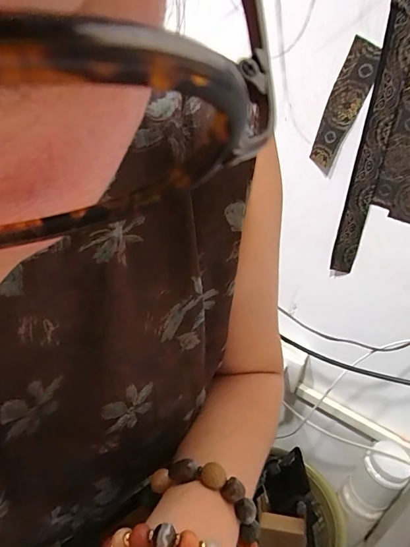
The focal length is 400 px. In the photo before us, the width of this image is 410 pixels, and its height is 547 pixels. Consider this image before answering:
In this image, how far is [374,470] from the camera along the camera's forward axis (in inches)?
28.06

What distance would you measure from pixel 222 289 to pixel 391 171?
435 millimetres

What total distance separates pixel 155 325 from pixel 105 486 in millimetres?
112

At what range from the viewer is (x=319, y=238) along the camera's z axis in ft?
2.236

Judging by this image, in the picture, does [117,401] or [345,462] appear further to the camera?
[345,462]

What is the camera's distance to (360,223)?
62.5 cm

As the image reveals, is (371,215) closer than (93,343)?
No

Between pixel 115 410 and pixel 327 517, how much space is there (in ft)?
2.353

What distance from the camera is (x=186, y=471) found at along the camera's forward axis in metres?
0.233

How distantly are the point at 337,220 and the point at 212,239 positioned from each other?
1.469 feet

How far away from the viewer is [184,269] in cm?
23.0

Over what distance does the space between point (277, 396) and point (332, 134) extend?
16.32 inches

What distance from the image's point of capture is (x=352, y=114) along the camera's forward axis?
0.565 meters

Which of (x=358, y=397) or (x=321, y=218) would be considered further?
(x=358, y=397)

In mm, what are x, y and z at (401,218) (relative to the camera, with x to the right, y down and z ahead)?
(294, -82, 591)

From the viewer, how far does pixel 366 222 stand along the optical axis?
2.045ft

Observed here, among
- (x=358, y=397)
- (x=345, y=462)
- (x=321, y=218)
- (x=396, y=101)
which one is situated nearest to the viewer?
(x=396, y=101)

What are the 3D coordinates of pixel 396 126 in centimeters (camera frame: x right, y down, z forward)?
(26.2, -20.1, 54.2)

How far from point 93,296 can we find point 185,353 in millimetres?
76

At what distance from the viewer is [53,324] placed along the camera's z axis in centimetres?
20.2

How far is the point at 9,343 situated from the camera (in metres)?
0.188

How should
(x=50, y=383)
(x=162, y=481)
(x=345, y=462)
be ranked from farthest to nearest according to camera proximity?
(x=345, y=462)
(x=162, y=481)
(x=50, y=383)

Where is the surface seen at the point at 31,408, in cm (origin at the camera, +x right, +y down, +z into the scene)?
(-9.3, 7.3, 21.2)
